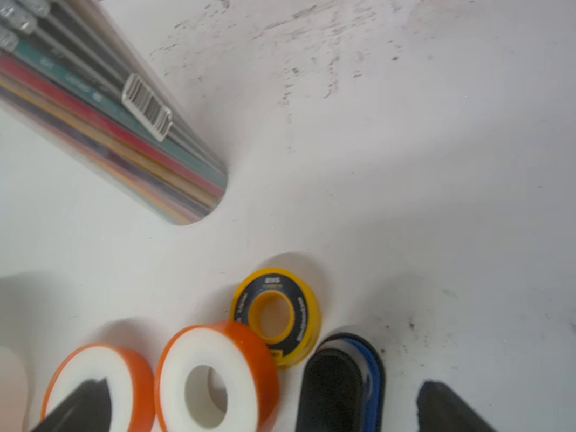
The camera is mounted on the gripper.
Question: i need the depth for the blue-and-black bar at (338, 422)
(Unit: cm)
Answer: 16.1 cm

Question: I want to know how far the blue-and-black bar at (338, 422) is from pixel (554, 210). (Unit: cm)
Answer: 16.9 cm

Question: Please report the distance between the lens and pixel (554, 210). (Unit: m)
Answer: 0.225 m

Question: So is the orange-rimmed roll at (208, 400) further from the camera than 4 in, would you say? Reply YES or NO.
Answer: YES

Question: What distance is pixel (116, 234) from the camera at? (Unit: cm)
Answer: 29.6 cm

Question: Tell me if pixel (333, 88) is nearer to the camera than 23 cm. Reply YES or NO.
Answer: NO

